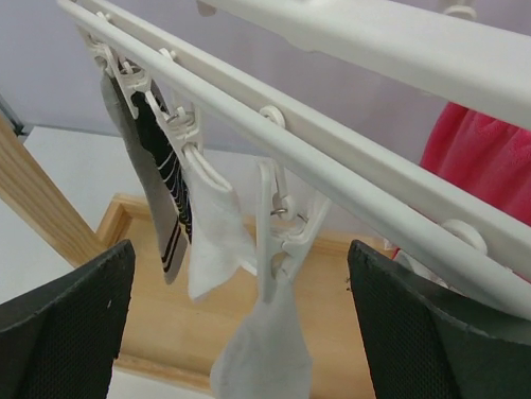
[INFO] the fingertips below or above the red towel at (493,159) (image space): below
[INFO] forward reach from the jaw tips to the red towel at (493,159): 5.3 inches
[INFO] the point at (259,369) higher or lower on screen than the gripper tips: lower
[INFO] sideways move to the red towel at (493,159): right: 7.6 inches
